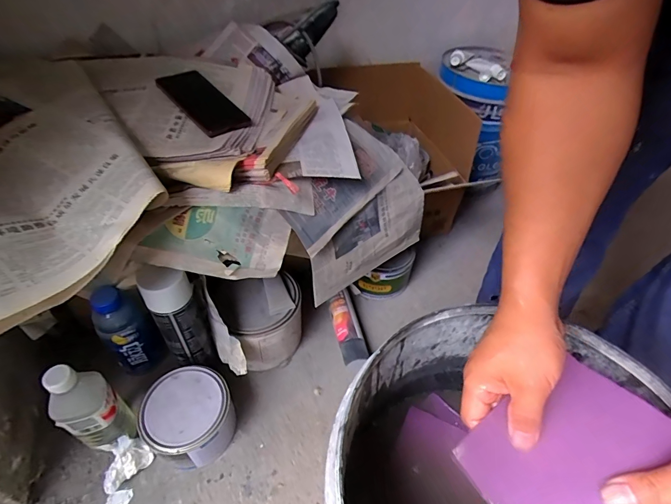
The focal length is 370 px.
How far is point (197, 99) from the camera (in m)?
0.575
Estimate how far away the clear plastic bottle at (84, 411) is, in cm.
53.3
